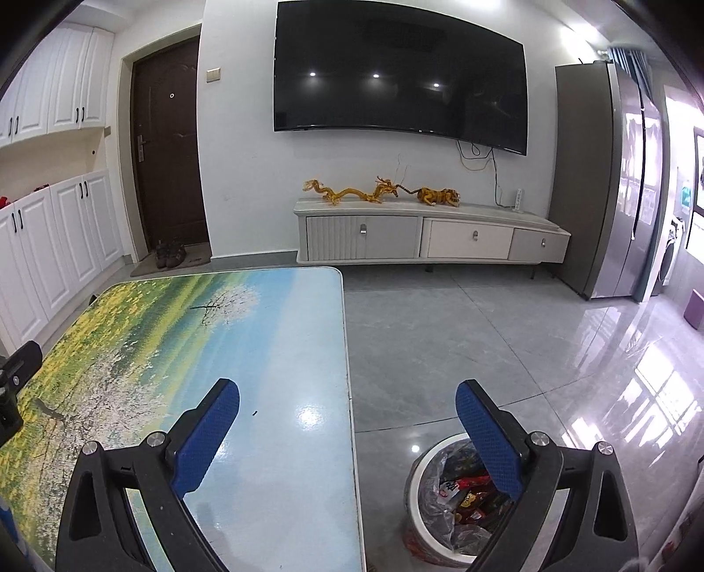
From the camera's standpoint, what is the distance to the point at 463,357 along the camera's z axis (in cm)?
96.0

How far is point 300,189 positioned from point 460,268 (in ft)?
3.604

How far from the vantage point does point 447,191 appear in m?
1.369

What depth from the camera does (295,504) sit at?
166mm

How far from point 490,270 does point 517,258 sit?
0.223 metres

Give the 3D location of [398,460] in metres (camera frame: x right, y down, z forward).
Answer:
(0.136, 0.407, 0.629)

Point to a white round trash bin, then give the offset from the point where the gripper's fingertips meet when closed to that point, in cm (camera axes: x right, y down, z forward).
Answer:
[418,467], offset (11.3, 22.1, 24.0)

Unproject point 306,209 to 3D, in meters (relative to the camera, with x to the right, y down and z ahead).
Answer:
(-0.195, -0.460, 1.216)

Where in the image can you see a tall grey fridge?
[607,185]

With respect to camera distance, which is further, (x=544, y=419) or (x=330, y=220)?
(x=330, y=220)

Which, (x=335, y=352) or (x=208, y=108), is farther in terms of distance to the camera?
(x=208, y=108)

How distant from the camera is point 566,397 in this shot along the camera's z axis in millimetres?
733

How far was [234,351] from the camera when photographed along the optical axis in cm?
31.6

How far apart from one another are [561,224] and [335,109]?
1724 mm

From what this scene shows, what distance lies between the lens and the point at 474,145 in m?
1.330

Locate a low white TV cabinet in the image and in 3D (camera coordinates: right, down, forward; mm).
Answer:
[422,238], at (392, -356, 1349)

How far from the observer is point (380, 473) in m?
0.595

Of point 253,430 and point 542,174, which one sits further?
point 542,174

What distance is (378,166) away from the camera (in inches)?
54.37

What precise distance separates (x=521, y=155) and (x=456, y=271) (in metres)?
0.990
